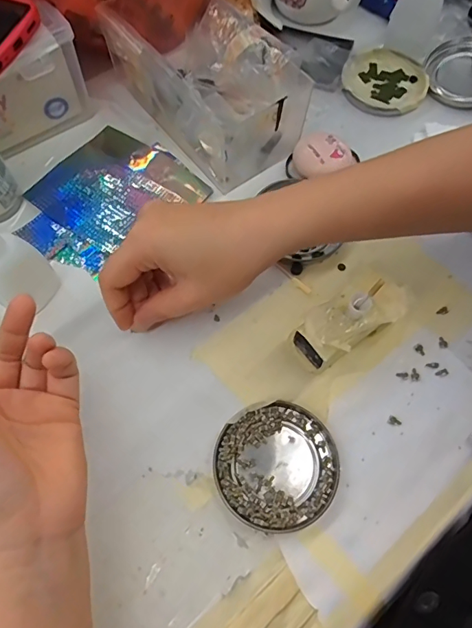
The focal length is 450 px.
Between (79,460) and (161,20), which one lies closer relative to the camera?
(79,460)

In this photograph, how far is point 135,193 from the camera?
1.232 ft

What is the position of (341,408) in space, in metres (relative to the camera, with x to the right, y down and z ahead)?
(0.074, 0.066, 0.313)

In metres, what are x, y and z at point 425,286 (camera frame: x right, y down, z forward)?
(0.148, -0.022, 0.350)

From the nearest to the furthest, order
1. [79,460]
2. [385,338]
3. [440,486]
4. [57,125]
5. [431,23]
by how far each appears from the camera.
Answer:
[79,460]
[440,486]
[385,338]
[57,125]
[431,23]

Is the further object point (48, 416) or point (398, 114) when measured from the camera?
point (398, 114)

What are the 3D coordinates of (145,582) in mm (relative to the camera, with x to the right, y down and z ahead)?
(-55, 162, 270)

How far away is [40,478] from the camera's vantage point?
0.22 metres

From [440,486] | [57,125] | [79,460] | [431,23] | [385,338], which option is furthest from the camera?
[431,23]

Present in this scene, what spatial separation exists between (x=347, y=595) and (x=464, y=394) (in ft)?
0.51

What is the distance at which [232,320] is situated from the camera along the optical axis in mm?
337

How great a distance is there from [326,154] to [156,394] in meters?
0.24

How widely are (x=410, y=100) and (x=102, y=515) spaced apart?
0.44 metres

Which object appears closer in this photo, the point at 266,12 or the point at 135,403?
the point at 135,403

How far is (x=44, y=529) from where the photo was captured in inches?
8.28

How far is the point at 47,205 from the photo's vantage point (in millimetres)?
371

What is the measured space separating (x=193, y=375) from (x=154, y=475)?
0.235ft

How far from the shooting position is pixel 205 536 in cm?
28.1

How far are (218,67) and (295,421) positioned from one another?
11.60 inches

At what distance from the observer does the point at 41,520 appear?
21.1 cm

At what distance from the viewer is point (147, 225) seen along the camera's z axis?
26.5 centimetres

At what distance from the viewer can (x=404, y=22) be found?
0.46m

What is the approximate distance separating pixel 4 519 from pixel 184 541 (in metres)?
0.12
